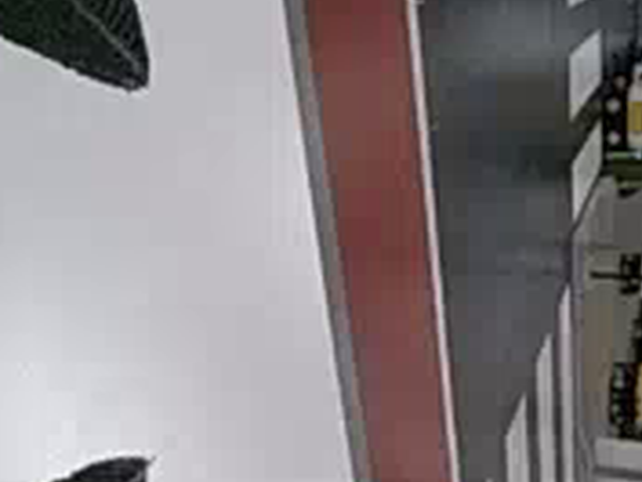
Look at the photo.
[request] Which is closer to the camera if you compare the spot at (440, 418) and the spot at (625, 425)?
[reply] the spot at (440, 418)
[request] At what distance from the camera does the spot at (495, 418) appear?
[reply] approx. 4.49 metres
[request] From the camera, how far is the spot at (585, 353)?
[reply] approx. 7.54 metres
